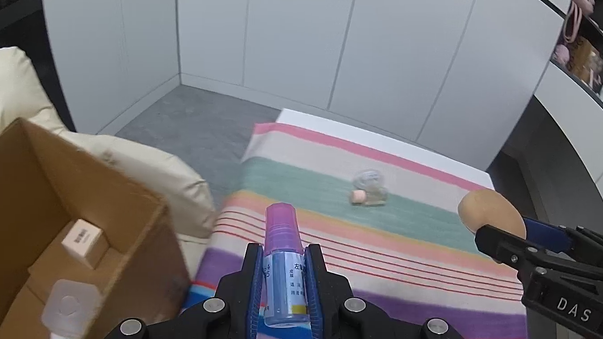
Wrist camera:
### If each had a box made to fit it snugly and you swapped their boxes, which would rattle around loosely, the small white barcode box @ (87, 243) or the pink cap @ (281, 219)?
the pink cap

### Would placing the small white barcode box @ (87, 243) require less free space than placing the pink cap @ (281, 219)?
no

